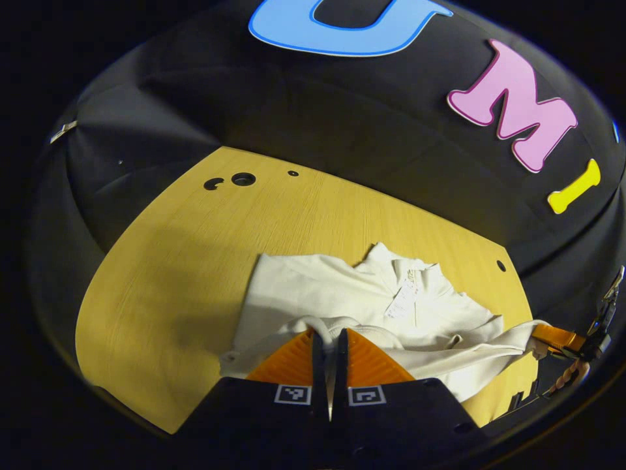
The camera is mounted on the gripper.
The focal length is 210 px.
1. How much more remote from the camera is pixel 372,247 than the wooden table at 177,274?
5.1 inches.
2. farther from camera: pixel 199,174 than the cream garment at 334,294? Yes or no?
Yes.
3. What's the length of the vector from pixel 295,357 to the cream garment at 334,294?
7.7 inches.
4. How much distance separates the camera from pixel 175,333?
7.8 inches.
